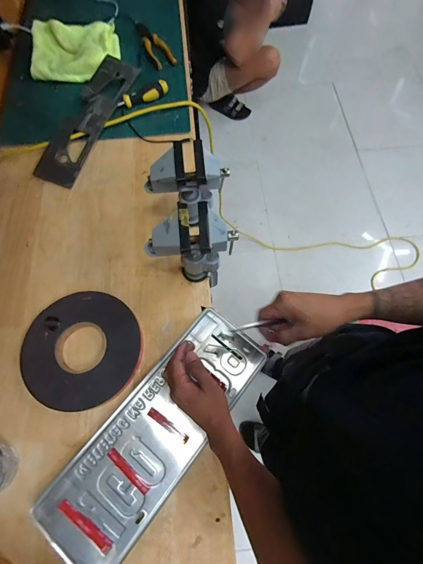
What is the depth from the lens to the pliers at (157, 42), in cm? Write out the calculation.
Opposite edges: (135, 24), (162, 67)
Physical size parallel to the image plane ~ 13.4 cm
Apparent size = sqrt((162 - 135)**2 + (67 - 24)**2) = 51 px
Focal length ~ 300 px
Distance = focal length * physical size / apparent size = 300 * 13.4 / 51 = 78.8 cm
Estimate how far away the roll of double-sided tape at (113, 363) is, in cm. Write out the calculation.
Opposite edges: (20, 351), (141, 351)
Physical size parallel to the image plane ~ 20.0 cm
Apparent size = 141 - 20 = 121 px
Distance = focal length * physical size / apparent size = 300 * 20.0 / 121 = 49.6 cm
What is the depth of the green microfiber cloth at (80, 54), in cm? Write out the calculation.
Opposite edges: (31, 51), (120, 50)
Physical size parallel to the image plane ~ 22.8 cm
Apparent size = sqrt((120 - 31)**2 + (51 - 50)**2) = 89 px
Distance = focal length * physical size / apparent size = 300 * 22.8 / 89 = 76.9 cm
